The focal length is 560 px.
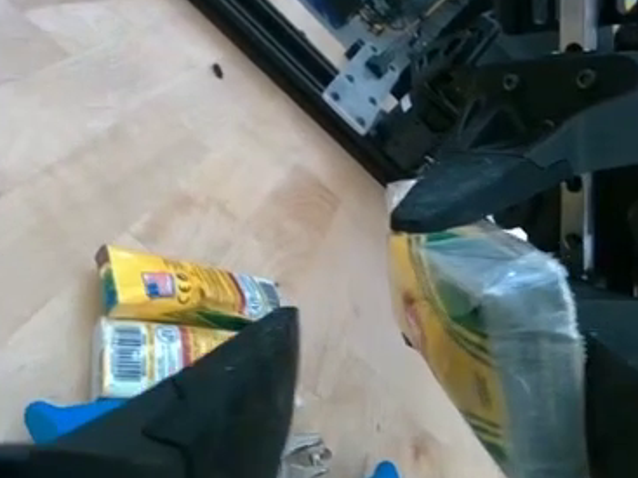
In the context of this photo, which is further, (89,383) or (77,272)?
(77,272)

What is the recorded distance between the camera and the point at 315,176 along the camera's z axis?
43.5cm

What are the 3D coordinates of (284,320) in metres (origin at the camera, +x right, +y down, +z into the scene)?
(-0.006, 0.014, 0.100)

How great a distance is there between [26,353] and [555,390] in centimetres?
20.9

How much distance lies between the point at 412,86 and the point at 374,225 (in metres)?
0.127

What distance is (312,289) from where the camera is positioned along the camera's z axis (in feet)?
1.171

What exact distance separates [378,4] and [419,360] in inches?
121.99

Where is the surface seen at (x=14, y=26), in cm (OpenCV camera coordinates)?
(-16.7, -11.7, 32.2)

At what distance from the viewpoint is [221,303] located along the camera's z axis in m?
0.273

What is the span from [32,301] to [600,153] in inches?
8.71

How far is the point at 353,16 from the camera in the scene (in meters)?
2.980

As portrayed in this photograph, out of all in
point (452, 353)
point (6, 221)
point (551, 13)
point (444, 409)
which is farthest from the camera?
point (444, 409)

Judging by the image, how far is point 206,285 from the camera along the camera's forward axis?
27.2 cm

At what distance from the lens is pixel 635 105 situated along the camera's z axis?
0.137 metres

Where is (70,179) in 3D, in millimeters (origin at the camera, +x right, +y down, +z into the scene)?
(-122, -29, 288)

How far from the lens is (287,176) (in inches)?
16.15

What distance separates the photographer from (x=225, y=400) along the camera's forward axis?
71mm

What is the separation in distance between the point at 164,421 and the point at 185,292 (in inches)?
7.89

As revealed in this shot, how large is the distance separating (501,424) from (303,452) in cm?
20.4

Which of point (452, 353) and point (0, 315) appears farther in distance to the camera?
point (0, 315)

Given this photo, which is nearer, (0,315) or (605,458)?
(605,458)

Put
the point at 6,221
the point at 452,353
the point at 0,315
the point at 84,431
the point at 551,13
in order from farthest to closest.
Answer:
the point at 6,221 → the point at 0,315 → the point at 551,13 → the point at 452,353 → the point at 84,431

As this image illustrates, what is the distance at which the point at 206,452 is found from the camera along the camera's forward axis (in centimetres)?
6.5
